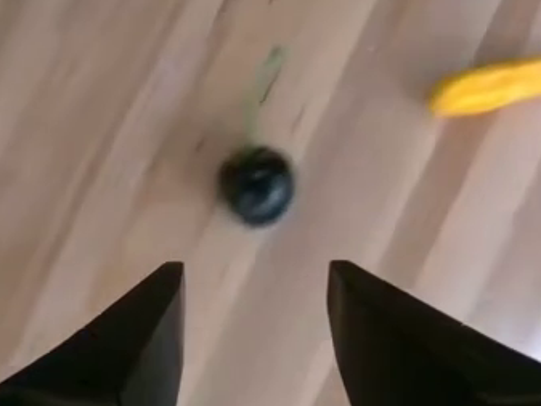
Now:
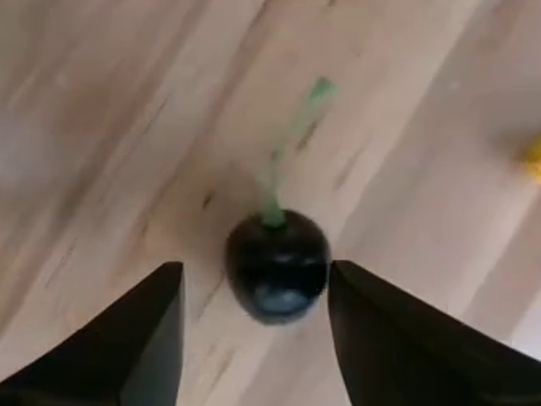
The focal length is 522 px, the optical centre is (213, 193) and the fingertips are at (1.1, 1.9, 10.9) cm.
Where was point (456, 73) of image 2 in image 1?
[371, 39]
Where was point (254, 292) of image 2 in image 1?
[239, 205]
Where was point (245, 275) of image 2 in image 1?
[231, 195]
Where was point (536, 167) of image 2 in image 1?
[441, 102]
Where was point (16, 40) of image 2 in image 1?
[49, 44]
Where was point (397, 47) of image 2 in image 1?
[326, 23]
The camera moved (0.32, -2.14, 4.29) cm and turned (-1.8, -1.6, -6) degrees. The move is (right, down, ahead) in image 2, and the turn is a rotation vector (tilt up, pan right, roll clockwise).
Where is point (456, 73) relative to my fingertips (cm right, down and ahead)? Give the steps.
In image 1: (371, 39)
Lens distortion: small
Corrected for the turn = (371, 39) rotated by (1.8, 1.6, 6) degrees = (405, 38)
Shift in x = 405 - 456 = -51 px
Pixels from centre = 405 - 213 = 192 px
Depth = (focal length * move right - pixels from centre * move ahead) / shift = (522 * 0.32 - 192 * 4.29) / (-51) = (167.04 - 823.68) / (-51) = -656.64 / (-51) = 12.9 cm
Right of the camera = (x - centre x) * depth / focal length = (456 - 213) * 12.9 / 522 = 6.0 cm
Down from the camera = (y - centre y) * depth / focal length = (73 - 193) * 12.9 / 522 = -3.0 cm
Offset = (right, down, depth) - fingertips = (6.0, -3.0, 12.9) - (1.1, 1.9, 10.9) = (4.9, -4.9, 2.0) cm
If I closed now, would that point be between the fingertips? no
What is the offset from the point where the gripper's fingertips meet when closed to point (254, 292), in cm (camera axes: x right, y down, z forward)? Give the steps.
In image 1: (239, 205)
Lens distortion: small
Corrected for the turn = (239, 205) rotated by (1.8, 1.6, 6) degrees = (253, 192)
Shift in y = 192 - 292 = -100 px
Pixels from centre = 192 - 193 = -1 px
Depth = (focal length * move down - pixels from centre * move ahead) / shift = (522 * (-2.14) - (-1) * 4.29) / (-100) = (-1117.08 - (-4.29)) / (-100) = -1112.79 / (-100) = 11.1 cm
Right of the camera = (x - centre x) * depth / focal length = (254 - 213) * 11.1 / 522 = 0.9 cm
Down from the camera = (y - centre y) * depth / focal length = (292 - 193) * 11.1 / 522 = 2.1 cm
Offset = (right, down, depth) - fingertips = (0.9, 2.1, 11.1) - (1.1, 1.9, 10.9) = (-0.2, 0.2, 0.2) cm
If I closed now, would that point be between the fingertips? yes
